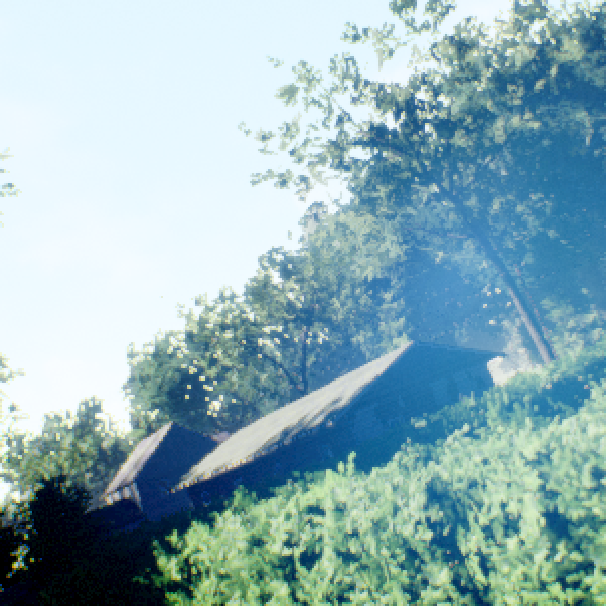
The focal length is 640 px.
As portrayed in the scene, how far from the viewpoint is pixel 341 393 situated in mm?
33332

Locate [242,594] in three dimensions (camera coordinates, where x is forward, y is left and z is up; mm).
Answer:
(10784, 852, -4523)

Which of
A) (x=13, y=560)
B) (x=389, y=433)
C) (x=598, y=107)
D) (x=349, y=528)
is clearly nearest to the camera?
(x=349, y=528)

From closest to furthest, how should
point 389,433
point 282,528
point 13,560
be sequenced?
1. point 282,528
2. point 389,433
3. point 13,560

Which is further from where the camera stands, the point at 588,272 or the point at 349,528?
the point at 588,272

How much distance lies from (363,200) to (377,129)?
26.0ft

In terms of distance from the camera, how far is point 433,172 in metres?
35.4

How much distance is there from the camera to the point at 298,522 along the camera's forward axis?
31.2 feet

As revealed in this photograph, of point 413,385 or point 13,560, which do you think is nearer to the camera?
point 413,385

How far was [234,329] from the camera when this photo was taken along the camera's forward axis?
60572 millimetres

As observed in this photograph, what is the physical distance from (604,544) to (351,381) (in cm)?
2938

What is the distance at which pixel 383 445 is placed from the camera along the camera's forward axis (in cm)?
2144

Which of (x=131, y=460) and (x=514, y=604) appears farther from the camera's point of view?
(x=131, y=460)

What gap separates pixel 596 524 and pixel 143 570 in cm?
1120

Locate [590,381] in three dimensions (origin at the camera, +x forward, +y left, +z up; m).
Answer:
(30.34, -14.14, -3.77)

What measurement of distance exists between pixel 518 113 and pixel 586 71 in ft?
32.5

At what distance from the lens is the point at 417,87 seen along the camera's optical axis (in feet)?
109

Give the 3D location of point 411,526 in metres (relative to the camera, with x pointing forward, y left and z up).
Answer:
(7.19, -1.24, -2.41)

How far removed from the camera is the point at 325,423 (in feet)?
96.3

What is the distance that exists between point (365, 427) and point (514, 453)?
80.4 ft

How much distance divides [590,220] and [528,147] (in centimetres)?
3588

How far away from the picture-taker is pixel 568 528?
18.0ft

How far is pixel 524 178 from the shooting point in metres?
63.2
